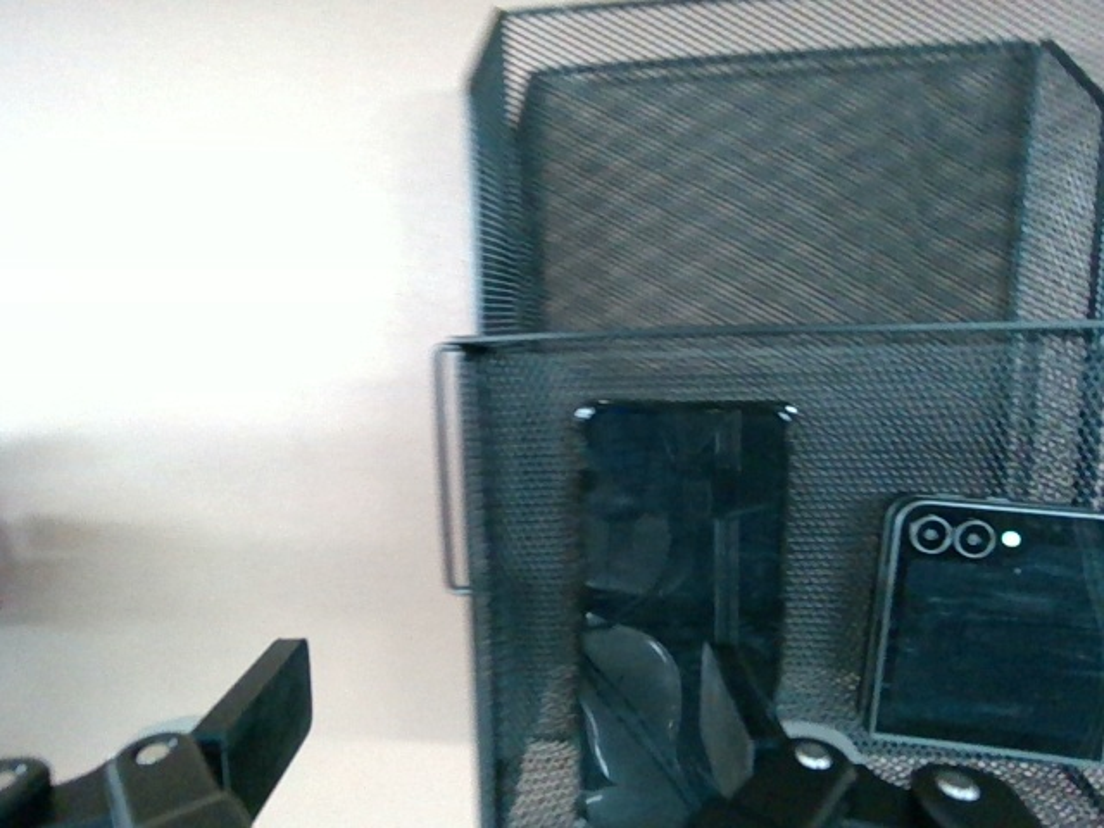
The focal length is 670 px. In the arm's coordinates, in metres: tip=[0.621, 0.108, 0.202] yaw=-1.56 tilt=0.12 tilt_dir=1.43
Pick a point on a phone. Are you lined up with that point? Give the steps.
Phone: pixel (987, 642)
Where the gripper would land: (558, 538)
Offset right in the picture ≈ 0.145 m
Offset up in the picture ≈ -0.021 m
Picture right, in the arm's axes = (cos(yaw), sin(yaw)) = (cos(-1.56), sin(-1.56)) = (0.011, -1.000)
Picture up, in the arm's axes = (-sin(yaw), cos(yaw)) = (1.000, 0.011)
Move = offset right × picture right + offset up × picture up = 0.145 × (0.011, -1.000) + (-0.021) × (1.000, 0.011) = (-0.019, -0.145) m
Target = tip + move = (0.621, 0.108) + (-0.019, -0.145) = (0.602, -0.037) m
Length of the move = √((-0.019)² + (-0.145)²) = 0.146 m
Lined up (within 0.02 m)? 0.146 ≥ 0.02, so no
